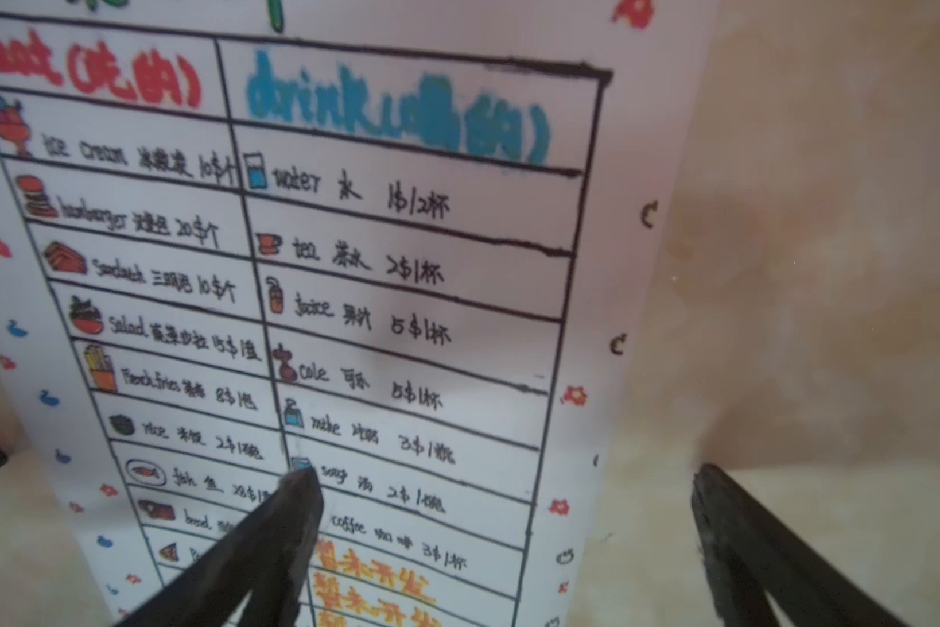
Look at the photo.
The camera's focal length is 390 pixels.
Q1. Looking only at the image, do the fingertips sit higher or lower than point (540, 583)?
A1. higher

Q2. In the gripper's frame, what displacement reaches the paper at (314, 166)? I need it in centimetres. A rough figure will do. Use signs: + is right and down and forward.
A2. [-4, -7, 3]

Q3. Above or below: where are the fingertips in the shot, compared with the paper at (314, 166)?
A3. below

